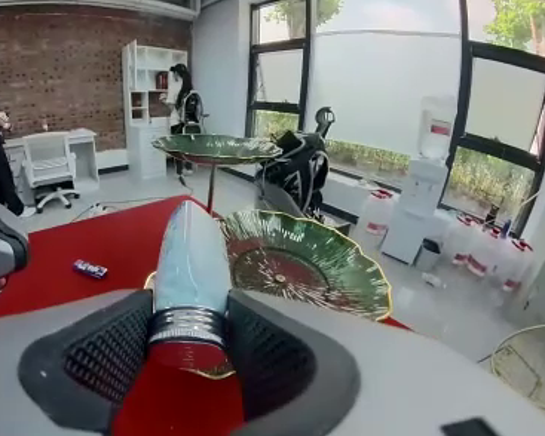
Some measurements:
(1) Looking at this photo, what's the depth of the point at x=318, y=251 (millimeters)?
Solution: Maybe 284mm.
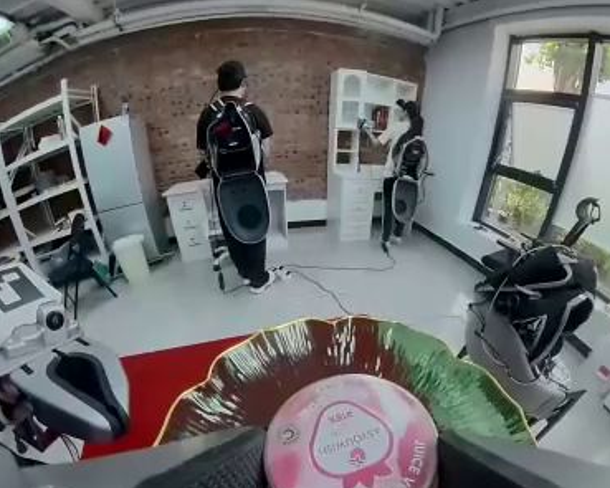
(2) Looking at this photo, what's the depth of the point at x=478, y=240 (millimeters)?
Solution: Maybe 2355mm.
